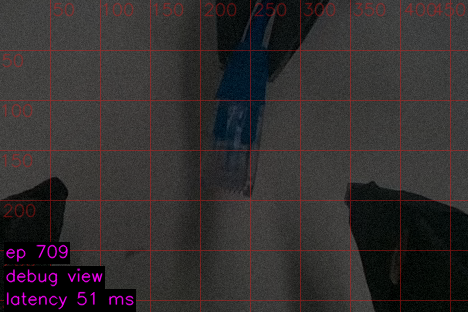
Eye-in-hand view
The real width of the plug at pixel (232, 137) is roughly 1 centimeter.
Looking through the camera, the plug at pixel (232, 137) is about 10 centimeters away.
